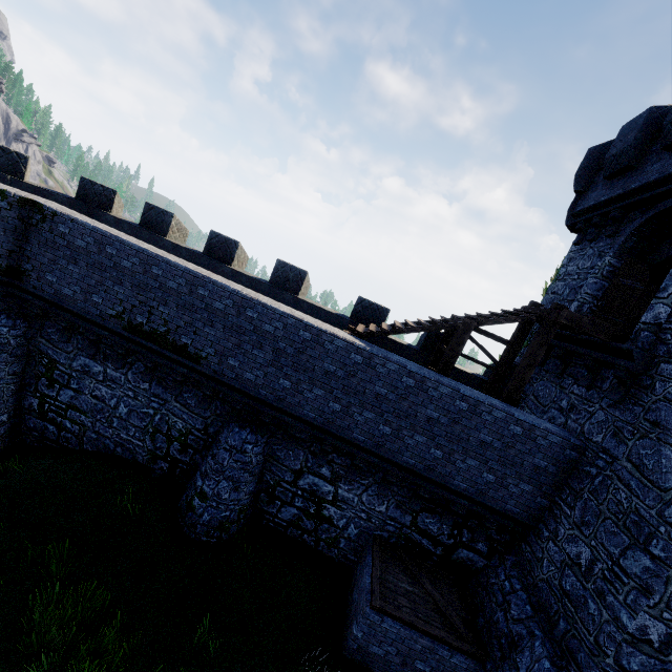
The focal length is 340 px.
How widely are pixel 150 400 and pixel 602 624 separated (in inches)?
479

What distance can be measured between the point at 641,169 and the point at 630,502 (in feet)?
33.1

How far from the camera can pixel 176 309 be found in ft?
31.3

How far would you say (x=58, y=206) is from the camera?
10.2 meters

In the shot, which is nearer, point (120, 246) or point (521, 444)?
point (521, 444)

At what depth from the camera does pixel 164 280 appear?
373 inches

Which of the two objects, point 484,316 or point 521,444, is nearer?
point 521,444

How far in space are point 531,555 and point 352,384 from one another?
21.0 feet

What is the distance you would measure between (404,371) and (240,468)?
212 inches

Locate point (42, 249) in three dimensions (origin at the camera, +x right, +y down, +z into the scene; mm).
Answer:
(-8612, -2542, 9859)

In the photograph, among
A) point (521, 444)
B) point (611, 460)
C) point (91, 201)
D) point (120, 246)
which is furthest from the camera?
point (91, 201)

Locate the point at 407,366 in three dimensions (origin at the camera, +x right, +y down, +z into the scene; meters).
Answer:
(1.91, 0.82, 8.91)

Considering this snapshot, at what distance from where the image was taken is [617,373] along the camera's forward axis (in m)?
8.12

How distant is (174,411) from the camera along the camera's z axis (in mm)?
10539

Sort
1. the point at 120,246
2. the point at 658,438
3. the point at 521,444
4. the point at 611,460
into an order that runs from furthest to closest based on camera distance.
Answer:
1. the point at 120,246
2. the point at 521,444
3. the point at 611,460
4. the point at 658,438

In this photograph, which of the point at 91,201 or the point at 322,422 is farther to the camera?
the point at 91,201

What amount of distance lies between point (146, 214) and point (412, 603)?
635 inches

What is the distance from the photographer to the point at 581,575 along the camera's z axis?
7188 millimetres

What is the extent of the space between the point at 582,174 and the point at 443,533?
14.7 metres

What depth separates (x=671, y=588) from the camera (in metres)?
5.77

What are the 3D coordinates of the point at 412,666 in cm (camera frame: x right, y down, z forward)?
(179, 778, 791)

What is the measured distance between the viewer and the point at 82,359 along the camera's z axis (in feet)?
35.2

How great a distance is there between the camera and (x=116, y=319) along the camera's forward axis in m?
9.84
